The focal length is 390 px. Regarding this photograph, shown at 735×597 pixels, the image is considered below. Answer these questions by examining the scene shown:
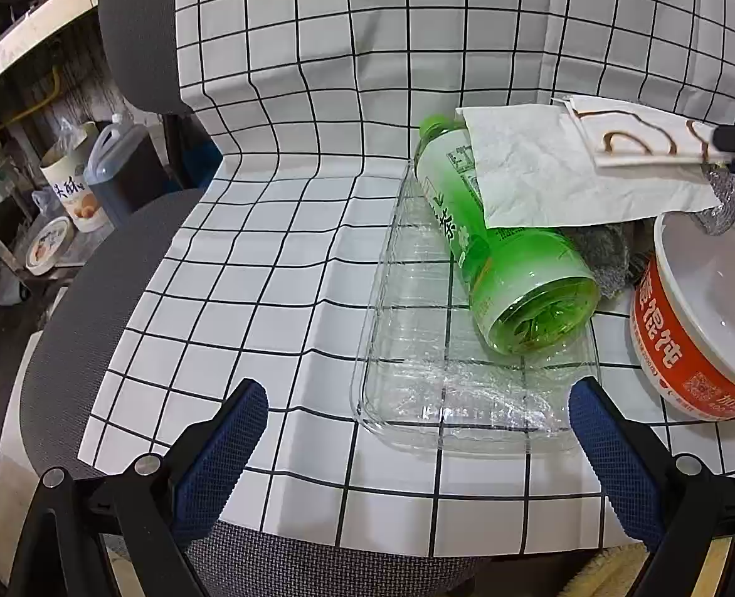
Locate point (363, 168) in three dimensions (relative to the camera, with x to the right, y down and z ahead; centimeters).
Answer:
(-0.6, -13.0, 37.4)

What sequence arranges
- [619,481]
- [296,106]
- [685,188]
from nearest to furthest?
[619,481] < [685,188] < [296,106]

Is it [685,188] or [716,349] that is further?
[685,188]

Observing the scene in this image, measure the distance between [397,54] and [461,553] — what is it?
352mm

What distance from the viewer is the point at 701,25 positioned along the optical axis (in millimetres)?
193

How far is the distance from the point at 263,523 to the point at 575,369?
0.199 m

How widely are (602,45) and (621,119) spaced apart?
138 millimetres

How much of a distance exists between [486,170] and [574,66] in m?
0.209

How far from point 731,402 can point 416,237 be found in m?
0.243

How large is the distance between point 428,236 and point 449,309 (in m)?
0.071

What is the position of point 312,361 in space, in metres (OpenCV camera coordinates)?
(-0.034, 0.039, 0.238)

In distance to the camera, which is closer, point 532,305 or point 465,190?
point 532,305

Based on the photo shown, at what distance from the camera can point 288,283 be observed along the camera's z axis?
29.0 cm

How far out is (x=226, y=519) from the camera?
186mm

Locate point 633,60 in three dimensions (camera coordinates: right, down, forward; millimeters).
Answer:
(243, -224, 247)

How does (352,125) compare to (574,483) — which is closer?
(574,483)

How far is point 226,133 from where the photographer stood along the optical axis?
364 millimetres

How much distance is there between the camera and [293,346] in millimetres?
252

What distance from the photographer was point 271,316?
27.1 centimetres

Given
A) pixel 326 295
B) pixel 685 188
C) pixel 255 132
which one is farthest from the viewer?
pixel 255 132

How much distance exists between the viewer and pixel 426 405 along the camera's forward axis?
0.684ft

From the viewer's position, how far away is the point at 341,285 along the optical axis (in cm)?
27.5

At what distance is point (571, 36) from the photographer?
248 mm
